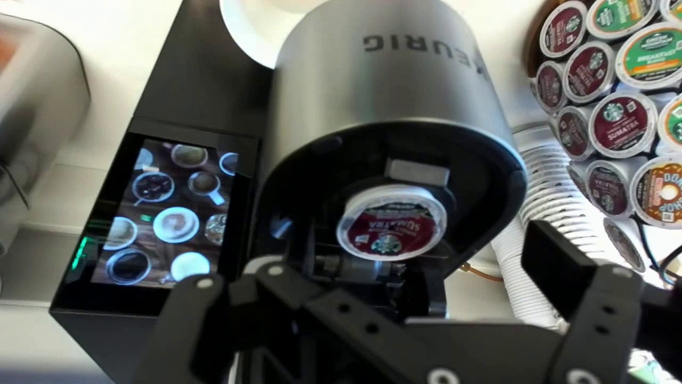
please estimate depth for the spot at pixel <69, 276>
(in meters)

0.183

please estimate depth for the spot at pixel <616, 327>
(in meters)

0.086

please estimate depth for the spot at pixel <508, 111>
(in meters)

0.518

please estimate depth for the spot at pixel <173, 201>
(in meters)

0.221

please estimate depth for the spot at pixel <18, 351>
(in meters)

0.457

please estimate depth for the spot at pixel <533, 188>
(in meters)

0.515

